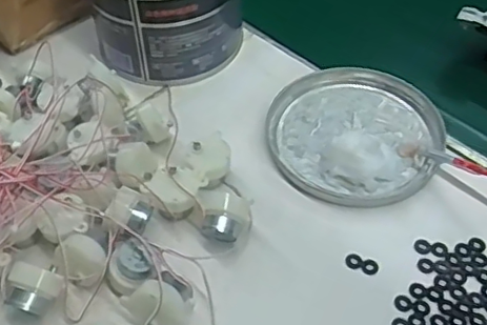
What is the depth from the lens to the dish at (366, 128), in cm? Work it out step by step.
Edge pixels: (266, 136), (446, 136)
True span parallel to the image plane ≈ 13.8 cm
Apparent span = 446 − 266 = 180 px
Focal length ≈ 610 px
Depth = focal length × true span / apparent span = 610 × 13.8 / 180 = 46.8 cm
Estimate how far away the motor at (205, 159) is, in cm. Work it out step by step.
Edge pixels: (191, 141), (221, 181)
True span parallel to the image plane ≈ 3.5 cm
Apparent span = √((221 − 191)² + (181 − 141)²) = 50 px
Depth = focal length × true span / apparent span = 610 × 3.5 / 50 = 42.7 cm
